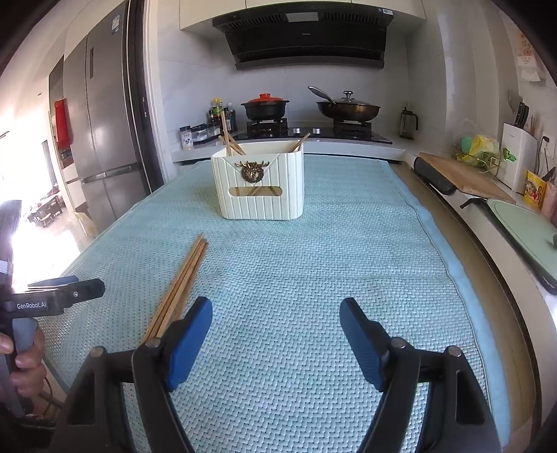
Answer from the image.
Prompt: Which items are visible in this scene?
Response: A white ribbed container, slender sticks, cookware on a stove, a range hood, a tall grey refrigerator and black gripper parts are visible.

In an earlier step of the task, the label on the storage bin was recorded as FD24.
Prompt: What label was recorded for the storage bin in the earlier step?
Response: The label recorded for the storage bin was FD24.

Prompt: Going by depth from the camera, is the wok @ 348,109 the nearer one relative to the red lid @ 265,99? Yes or no?
Response: yes

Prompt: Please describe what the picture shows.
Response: The picture shows a kitchen in which a patterned blue-green surface holds a white ribbed container and several slender sticks, with a cooking area behind it and black gripper parts in the foreground.

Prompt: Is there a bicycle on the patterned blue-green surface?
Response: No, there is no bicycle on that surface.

